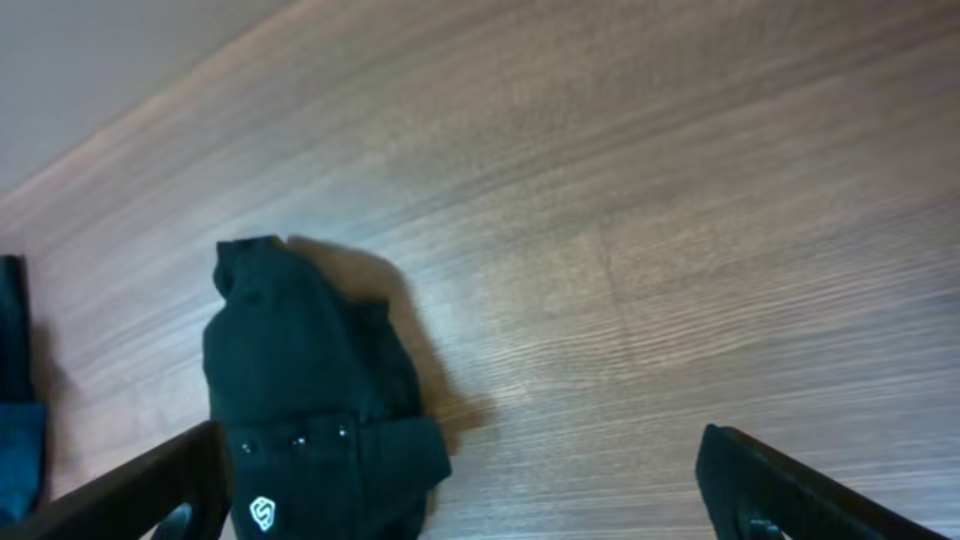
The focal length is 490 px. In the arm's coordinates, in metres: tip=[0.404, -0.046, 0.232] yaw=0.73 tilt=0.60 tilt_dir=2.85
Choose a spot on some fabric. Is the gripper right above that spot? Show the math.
Fabric: pixel (335, 441)
Spot straight below the gripper: (597, 347)
Gap right in the image ≈ -0.166 m
Gap up in the image ≈ -0.064 m
Image right, in the arm's axes = (cos(yaw), sin(yaw)) = (cos(0.73), sin(0.73)) = (0.745, 0.667)
Image up, in the arm's axes = (-sin(yaw), cos(yaw)) = (-0.667, 0.745)
Move = gap right × image right + gap up × image up = -0.166 × (0.745, 0.667) + (-0.064) × (-0.667, 0.745) = (-0.081, -0.158) m
New position = tip + move = (0.404, -0.046) + (-0.081, -0.158) = (0.323, -0.204) m
Length of the move = √((-0.081)² + (-0.158)²) = 0.178 m
Lined up (within 0.02 m)? 0.178 ≥ 0.02, so no
